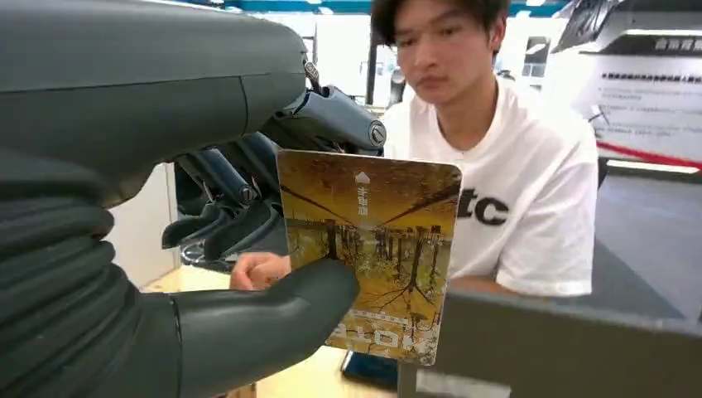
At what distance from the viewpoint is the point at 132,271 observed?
1.855 ft
